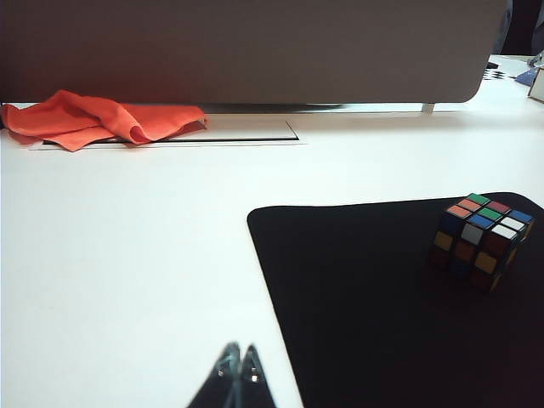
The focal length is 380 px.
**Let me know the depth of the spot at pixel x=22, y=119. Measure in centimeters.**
57.6 centimeters

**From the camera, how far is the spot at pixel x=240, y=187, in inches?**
18.8 inches

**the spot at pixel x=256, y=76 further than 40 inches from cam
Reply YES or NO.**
NO

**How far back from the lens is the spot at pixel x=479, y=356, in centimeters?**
27.9 centimeters

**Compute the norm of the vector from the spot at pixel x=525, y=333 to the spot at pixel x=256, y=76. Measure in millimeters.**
556 millimeters

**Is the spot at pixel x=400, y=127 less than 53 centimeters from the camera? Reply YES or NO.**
NO

